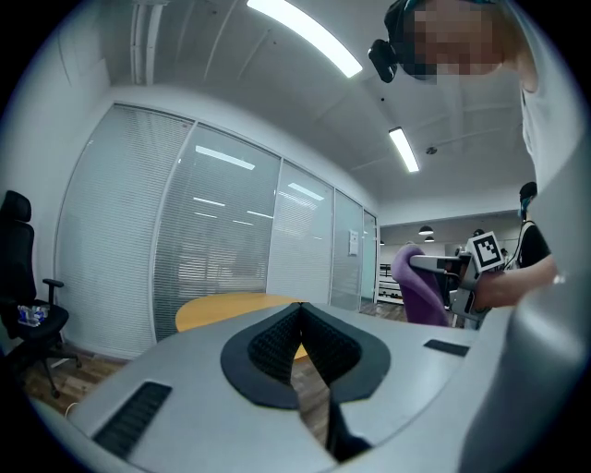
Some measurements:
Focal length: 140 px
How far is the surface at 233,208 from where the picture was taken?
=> 125.7 centimeters.
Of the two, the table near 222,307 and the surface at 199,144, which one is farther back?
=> The surface at 199,144.
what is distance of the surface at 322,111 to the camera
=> 189.0 centimeters.
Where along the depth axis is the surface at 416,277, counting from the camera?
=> 22.2 centimeters.
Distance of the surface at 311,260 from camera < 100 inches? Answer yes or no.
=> Yes.
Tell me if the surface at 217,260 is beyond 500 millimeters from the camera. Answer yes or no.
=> Yes.
